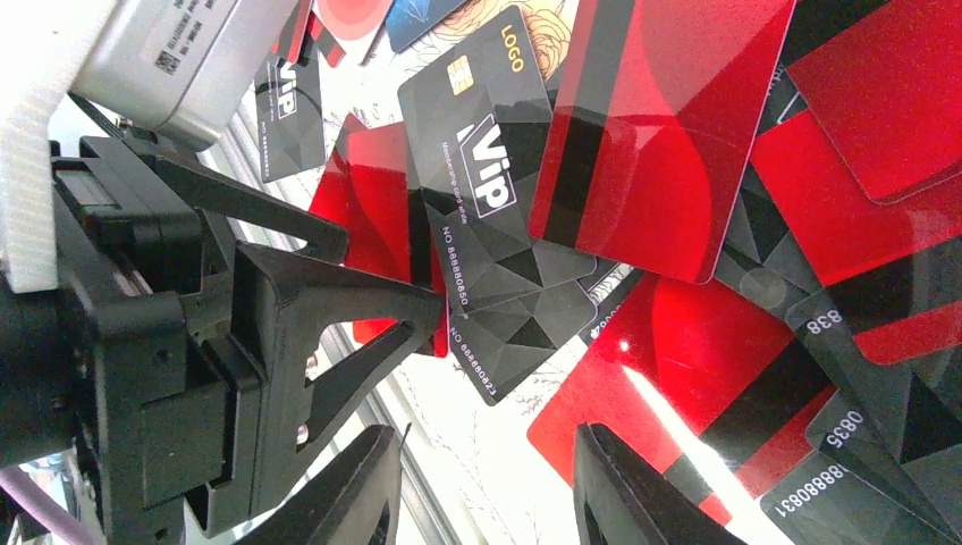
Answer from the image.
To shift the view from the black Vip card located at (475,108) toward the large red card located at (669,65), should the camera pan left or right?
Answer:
Right
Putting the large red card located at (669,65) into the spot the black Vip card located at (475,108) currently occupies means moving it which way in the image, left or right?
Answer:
Left
